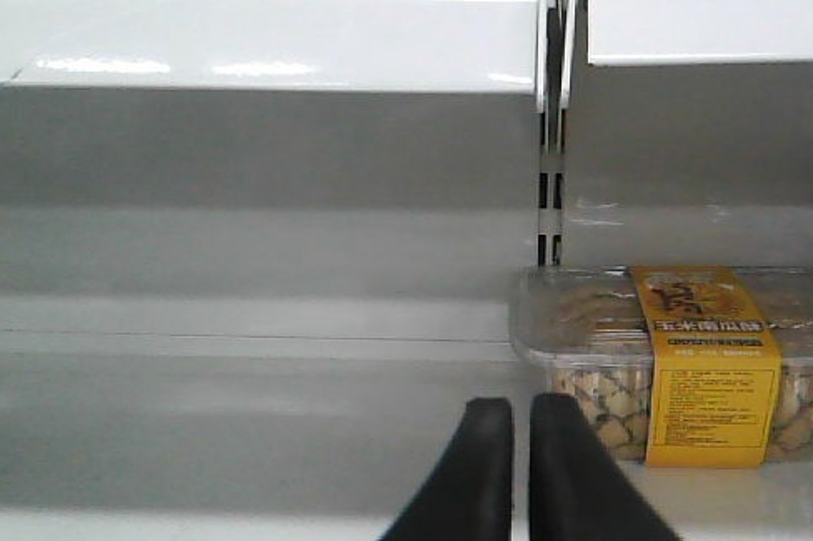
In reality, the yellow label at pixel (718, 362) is 3 in wide.
